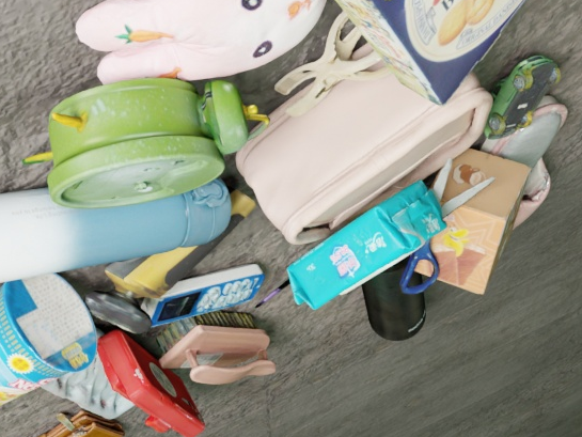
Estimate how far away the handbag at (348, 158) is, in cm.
83.4
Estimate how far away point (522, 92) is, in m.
0.868
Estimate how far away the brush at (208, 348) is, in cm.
101.3
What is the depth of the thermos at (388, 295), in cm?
105.0
